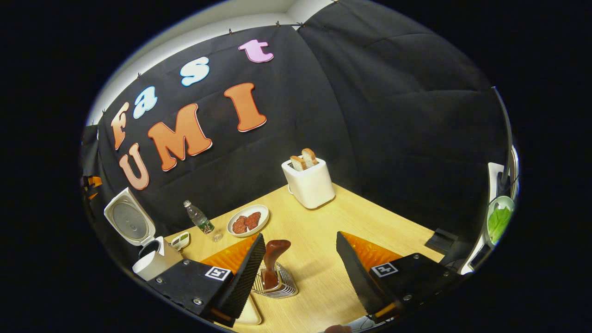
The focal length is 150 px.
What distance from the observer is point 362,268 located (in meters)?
0.072

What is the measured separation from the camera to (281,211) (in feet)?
1.811

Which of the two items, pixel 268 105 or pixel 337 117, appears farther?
pixel 337 117

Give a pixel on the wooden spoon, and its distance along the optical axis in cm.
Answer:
(274, 259), 17.8 cm

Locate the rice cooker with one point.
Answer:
(150, 259)

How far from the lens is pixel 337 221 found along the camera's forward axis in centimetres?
39.5

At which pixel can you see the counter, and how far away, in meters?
[370, 222], 0.342 meters

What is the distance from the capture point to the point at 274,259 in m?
0.178

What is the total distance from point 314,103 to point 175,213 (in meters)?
1.148

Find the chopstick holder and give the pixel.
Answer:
(277,286)

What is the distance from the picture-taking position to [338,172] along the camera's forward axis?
3.079 ft

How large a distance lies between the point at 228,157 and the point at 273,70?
624 mm

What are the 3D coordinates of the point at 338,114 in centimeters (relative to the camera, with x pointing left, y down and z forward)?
(-25.1, -39.3, 84.9)

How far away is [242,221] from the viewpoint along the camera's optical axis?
0.542 meters

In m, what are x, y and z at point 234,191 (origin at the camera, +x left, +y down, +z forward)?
(0.350, 0.139, 0.762)

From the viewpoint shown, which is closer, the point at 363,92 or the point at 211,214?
the point at 363,92

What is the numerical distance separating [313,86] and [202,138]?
0.709 meters

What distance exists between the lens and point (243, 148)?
733 millimetres

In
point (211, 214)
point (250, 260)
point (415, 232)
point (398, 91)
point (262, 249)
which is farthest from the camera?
point (211, 214)

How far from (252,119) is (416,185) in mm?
922

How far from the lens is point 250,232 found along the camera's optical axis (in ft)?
1.490
